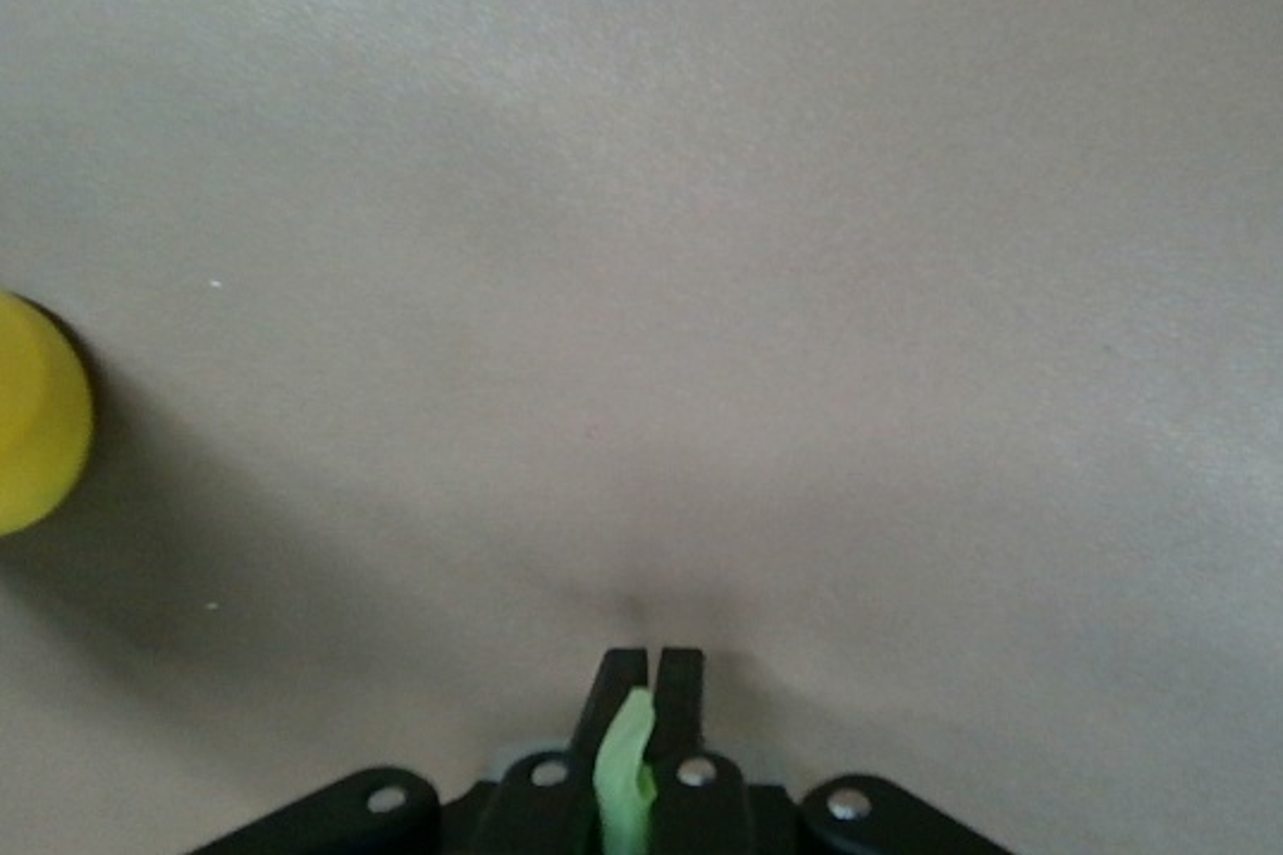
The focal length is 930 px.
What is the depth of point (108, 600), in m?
0.173
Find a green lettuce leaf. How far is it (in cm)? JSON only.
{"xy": [629, 755], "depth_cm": 13.0}
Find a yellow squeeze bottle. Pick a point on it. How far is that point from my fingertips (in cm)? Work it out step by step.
Where the fingertips would meet: at (654, 708), depth ≈ 16.4 cm
Yellow squeeze bottle: at (5, 409), depth ≈ 14.9 cm
Ahead = object depth − fingertip depth = 14.9 − 16.4 = -1.5 cm
Right of the fingertips ≈ -10.4 cm
Down from the fingertips ≈ -5.4 cm
Total distance = √(ahead² + right² + down²) = √((-1.5)² + (-10.4)² + (-5.4)²) = 11.8 cm
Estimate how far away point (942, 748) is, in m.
0.169
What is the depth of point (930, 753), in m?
0.169
